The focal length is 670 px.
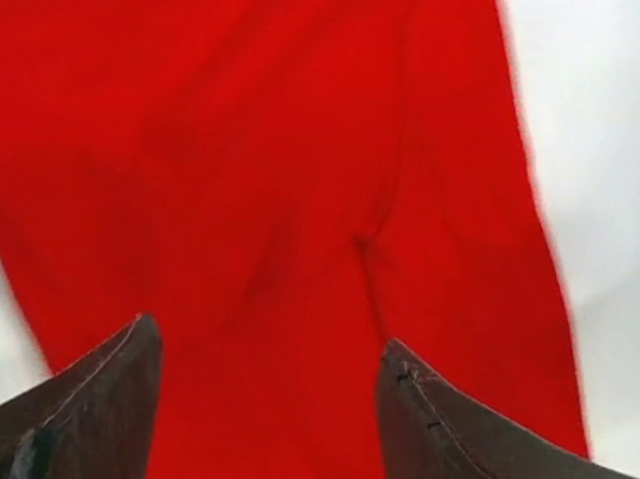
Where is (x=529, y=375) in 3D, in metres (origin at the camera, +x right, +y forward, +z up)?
(0.112, 0.358, -0.073)

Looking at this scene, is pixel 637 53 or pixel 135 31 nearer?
pixel 135 31

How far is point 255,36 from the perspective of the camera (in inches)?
10.65

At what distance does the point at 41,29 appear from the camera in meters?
0.23

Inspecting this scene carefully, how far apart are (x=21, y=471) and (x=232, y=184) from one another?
19.8cm

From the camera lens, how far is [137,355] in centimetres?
13.2

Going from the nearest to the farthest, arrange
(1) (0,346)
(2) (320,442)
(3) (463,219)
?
(1) (0,346) → (2) (320,442) → (3) (463,219)

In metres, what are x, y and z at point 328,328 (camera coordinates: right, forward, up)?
(0.004, 0.292, -0.039)

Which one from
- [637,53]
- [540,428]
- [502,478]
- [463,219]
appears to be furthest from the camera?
[637,53]

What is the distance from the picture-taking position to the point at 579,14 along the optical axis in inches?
14.75

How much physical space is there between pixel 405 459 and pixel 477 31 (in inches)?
10.62

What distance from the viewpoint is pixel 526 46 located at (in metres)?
0.35

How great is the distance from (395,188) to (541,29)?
0.431 ft

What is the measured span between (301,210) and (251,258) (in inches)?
1.19

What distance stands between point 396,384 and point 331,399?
0.18 metres

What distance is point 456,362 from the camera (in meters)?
0.33

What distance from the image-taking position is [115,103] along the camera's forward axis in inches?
9.57

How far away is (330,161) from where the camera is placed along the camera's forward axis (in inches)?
11.42

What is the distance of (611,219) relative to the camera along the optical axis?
392mm

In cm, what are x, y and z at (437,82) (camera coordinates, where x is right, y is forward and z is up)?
(5.5, 32.0, 7.3)

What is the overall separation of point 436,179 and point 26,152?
18.1cm

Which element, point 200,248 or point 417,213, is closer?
point 200,248

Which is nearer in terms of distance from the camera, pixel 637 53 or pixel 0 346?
pixel 0 346
